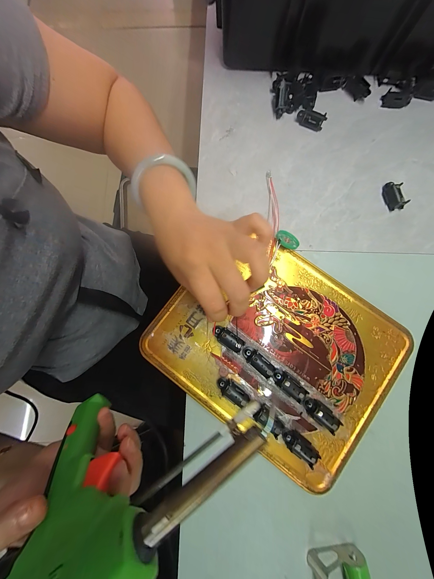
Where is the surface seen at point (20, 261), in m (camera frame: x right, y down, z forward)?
(-0.183, -0.026, 0.187)

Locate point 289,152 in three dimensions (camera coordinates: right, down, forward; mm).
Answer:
(97, -182, 268)

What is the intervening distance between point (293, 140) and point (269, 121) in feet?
0.138

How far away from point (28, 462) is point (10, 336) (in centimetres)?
11.5

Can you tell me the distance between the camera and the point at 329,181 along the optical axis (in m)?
0.257

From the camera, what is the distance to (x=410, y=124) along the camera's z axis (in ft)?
0.883

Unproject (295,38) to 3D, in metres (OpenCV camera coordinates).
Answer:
(0.097, -0.308, 0.247)

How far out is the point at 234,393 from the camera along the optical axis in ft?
0.641

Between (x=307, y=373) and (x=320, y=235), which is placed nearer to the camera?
(x=307, y=373)

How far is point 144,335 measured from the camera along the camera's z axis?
8.58 inches

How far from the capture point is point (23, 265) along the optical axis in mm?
190

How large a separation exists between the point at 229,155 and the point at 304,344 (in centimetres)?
25.2

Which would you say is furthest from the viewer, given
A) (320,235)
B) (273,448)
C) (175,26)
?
(175,26)

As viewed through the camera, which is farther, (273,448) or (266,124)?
(266,124)

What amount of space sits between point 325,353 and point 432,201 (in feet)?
0.773

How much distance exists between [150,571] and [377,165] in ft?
1.360

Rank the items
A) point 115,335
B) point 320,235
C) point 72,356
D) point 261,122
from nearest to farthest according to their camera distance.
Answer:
point 320,235 → point 261,122 → point 72,356 → point 115,335

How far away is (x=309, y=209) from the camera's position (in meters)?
0.251

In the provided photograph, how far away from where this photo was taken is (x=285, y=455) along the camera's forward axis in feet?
0.643

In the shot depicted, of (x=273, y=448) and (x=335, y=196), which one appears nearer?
(x=273, y=448)

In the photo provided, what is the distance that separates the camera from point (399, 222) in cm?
24.6

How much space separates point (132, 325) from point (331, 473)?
0.351 metres

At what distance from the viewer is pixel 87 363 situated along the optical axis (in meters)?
0.338
